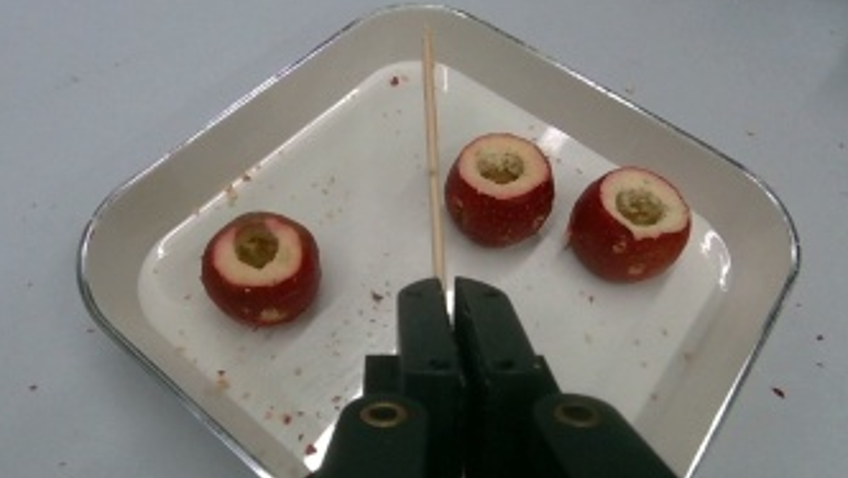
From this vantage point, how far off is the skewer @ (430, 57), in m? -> 0.194 meters.
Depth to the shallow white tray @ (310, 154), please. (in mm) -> 174 millimeters.
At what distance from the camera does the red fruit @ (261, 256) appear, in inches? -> 5.5 inches.
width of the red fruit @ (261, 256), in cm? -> 2.8 centimeters.
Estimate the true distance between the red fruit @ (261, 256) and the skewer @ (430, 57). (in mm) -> 103 millimeters.
